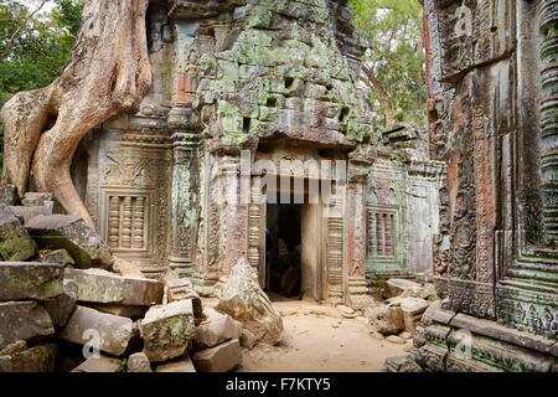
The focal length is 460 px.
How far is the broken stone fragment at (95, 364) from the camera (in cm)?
365.0
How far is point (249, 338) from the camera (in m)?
5.301
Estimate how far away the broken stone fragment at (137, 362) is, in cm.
363.7
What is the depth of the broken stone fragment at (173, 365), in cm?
381.4
